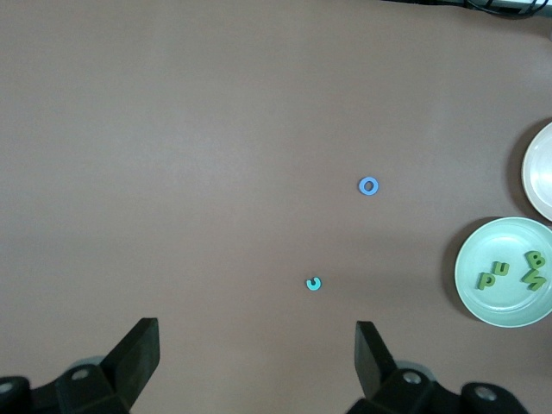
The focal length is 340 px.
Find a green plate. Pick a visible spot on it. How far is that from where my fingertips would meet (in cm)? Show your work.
Where the fingertips would meet: at (257, 337), depth ≈ 16.4 cm
Green plate: at (504, 301), depth ≈ 61.1 cm
Ahead = object depth - fingertip depth = 61.1 - 16.4 = 44.7 cm
Right of the fingertips ≈ 42.8 cm
Down from the fingertips ≈ 10.5 cm
Total distance = √(ahead² + right² + down²) = √(44.7² + 42.8² + 10.5²) = 62.8 cm
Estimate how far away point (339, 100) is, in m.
0.603
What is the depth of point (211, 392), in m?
0.642
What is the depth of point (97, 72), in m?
0.609
